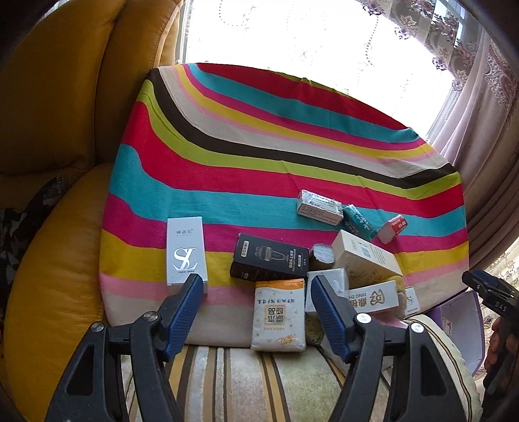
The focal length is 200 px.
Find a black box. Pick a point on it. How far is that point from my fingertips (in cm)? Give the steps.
Where the fingertips would meet: at (255, 277), depth ≈ 13.1 cm
Black box: at (269, 261), depth ≈ 20.4 cm
Forward = object depth − fingertip depth = 20.4 − 13.1 = 7.3 cm
Right of the fingertips ≈ 1.4 cm
Down from the fingertips ≈ 0.3 cm
Total distance = √(forward² + right² + down²) = √(7.3² + 1.4² + 0.3²) = 7.4 cm
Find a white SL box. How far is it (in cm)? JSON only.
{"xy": [184, 251], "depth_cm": 19.5}
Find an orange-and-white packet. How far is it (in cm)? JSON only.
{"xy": [278, 315], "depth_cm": 17.6}
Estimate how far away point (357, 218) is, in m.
0.290
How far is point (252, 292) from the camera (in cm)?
21.9
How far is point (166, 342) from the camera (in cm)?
6.4
